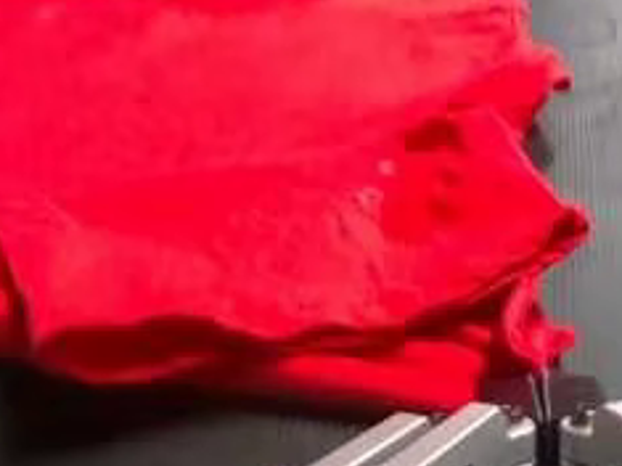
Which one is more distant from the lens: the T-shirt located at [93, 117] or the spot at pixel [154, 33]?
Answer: the spot at pixel [154, 33]
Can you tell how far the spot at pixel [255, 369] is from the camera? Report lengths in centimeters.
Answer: 25.1 cm
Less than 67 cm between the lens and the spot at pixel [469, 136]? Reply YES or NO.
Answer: YES
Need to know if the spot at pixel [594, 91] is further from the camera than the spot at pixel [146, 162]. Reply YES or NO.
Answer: YES
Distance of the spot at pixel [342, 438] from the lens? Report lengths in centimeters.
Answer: 25.1 cm
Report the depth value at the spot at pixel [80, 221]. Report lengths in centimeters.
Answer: 26.7 cm
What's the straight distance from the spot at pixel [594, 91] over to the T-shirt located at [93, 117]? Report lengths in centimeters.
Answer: 21.2 cm
